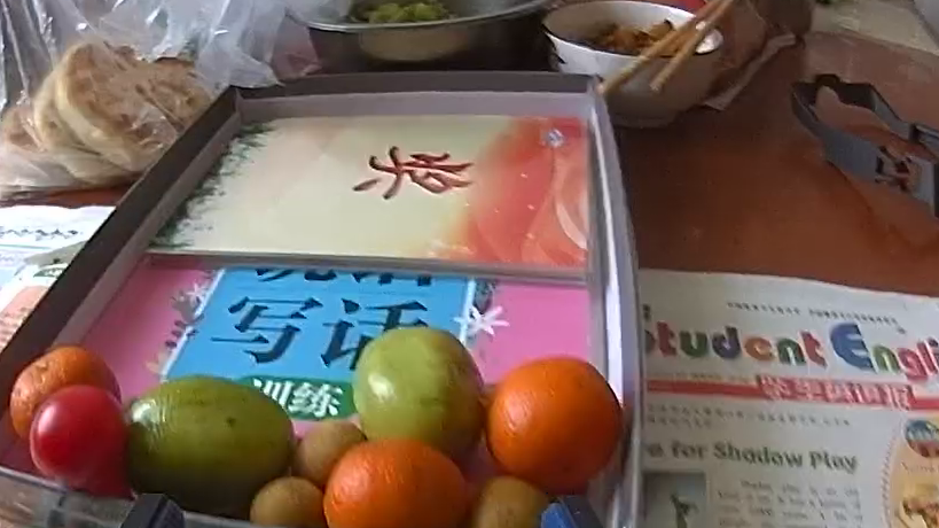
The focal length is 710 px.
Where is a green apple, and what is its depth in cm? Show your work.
Position in the image: (417, 385)
Endpoints: (354, 371), (484, 405)
Apparent size = √((484 - 354)² + (405 - 371)²) = 134 px
Real size ≈ 4.1 cm
Distance from the camera = focal length × real size / apparent size = 710 × 4.1 / 134 = 21.7 cm
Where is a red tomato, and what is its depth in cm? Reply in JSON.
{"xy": [77, 433], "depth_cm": 18.5}
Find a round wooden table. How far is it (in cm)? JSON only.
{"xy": [842, 218], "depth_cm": 31.3}
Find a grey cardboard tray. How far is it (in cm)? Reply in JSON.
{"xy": [85, 276], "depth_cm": 29.8}
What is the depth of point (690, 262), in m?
0.300
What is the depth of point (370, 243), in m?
0.304
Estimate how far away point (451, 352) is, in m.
0.207
